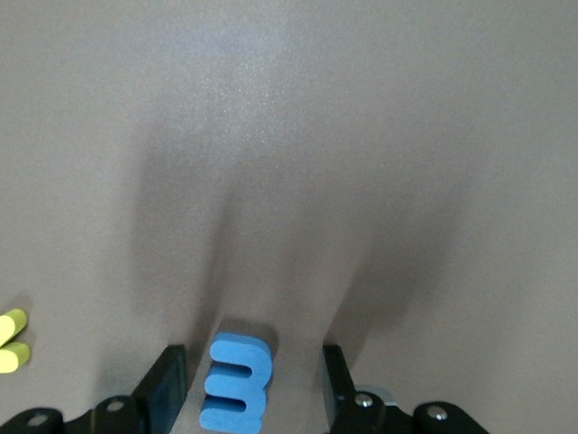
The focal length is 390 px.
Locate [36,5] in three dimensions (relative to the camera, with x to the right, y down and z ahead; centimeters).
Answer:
(-8.8, -7.4, 13.4)

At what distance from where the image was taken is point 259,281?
0.148 meters

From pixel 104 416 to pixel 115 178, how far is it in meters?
0.079

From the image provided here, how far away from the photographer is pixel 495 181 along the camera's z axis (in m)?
0.148

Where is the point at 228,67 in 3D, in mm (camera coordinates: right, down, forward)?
(-22, -53, 139)

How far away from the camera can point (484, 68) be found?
0.143 metres

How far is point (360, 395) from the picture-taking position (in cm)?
11.6

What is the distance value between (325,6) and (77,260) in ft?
0.426

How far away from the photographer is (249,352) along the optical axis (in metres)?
0.144

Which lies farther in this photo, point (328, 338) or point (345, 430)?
point (328, 338)

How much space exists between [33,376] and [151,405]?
0.215ft

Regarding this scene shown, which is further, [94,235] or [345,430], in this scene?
[94,235]

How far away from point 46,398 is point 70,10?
0.146m

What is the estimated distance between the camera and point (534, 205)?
5.88 inches

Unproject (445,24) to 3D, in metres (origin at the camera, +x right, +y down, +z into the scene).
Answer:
(0.056, -0.069, 0.141)

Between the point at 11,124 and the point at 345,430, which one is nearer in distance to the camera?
the point at 345,430

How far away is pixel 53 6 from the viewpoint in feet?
0.441

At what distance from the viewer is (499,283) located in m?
0.152

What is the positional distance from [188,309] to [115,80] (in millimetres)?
88

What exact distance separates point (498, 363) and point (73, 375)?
6.59 inches

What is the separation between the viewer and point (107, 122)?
14.0cm
